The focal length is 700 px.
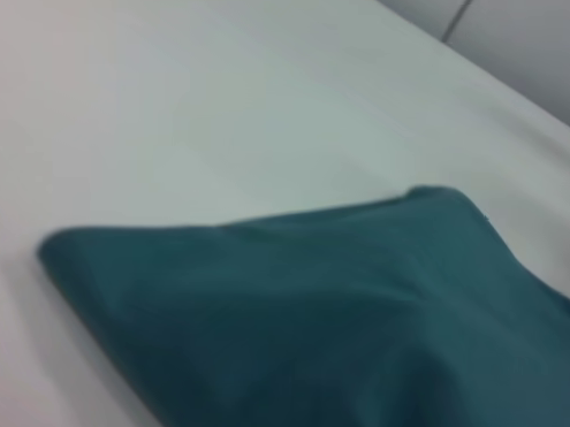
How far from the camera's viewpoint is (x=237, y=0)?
61.3 cm

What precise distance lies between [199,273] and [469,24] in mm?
571

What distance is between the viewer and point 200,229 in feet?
1.16

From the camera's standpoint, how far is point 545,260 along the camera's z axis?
0.50 meters

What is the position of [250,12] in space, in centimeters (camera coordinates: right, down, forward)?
(-3.0, -17.5, 60.6)

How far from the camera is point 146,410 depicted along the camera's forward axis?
0.868 ft

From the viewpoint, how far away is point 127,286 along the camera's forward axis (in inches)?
11.94

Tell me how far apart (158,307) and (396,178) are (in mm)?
248

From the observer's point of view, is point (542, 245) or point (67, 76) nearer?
point (67, 76)

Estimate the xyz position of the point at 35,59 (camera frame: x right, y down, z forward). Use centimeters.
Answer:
(-14.7, -9.1, 40.8)

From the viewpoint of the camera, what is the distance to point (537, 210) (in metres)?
0.55

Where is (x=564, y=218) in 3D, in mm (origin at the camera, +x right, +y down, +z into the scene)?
(219, 4, 565)

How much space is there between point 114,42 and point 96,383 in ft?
0.89

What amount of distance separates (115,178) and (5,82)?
0.09 m

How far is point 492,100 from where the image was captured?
698 millimetres

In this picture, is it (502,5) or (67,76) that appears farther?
(502,5)

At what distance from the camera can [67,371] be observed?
0.26m

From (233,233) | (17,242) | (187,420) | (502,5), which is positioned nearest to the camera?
(187,420)

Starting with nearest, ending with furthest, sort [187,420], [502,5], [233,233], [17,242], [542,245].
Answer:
[187,420]
[17,242]
[233,233]
[542,245]
[502,5]

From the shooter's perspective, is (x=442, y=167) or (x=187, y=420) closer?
(x=187, y=420)

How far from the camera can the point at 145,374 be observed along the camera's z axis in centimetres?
26.8

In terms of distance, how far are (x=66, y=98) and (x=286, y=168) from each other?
13.8 centimetres

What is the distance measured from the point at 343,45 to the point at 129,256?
38.7 centimetres
